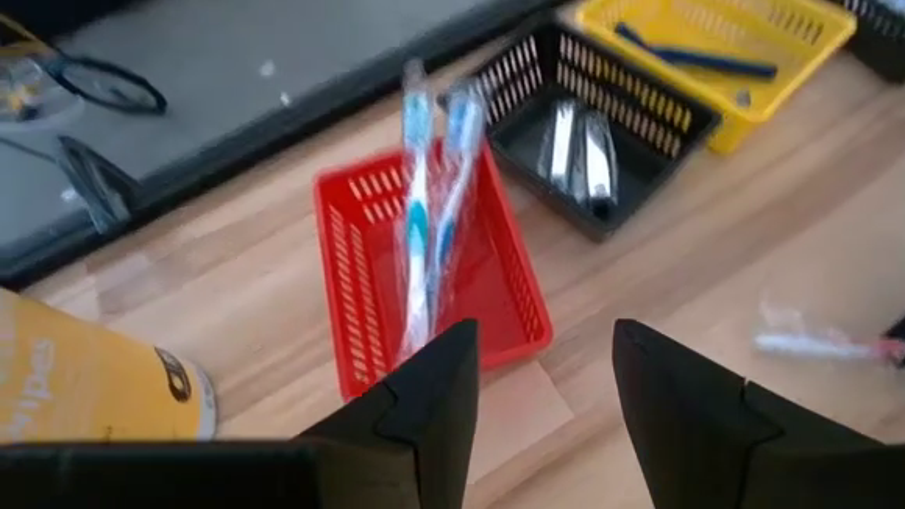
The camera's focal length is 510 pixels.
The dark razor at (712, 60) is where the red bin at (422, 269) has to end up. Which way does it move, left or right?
right
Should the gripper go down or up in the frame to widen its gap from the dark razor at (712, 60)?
down
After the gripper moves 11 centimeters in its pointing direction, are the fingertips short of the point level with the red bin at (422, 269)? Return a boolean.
True
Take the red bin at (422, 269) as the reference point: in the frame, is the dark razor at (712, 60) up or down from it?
up
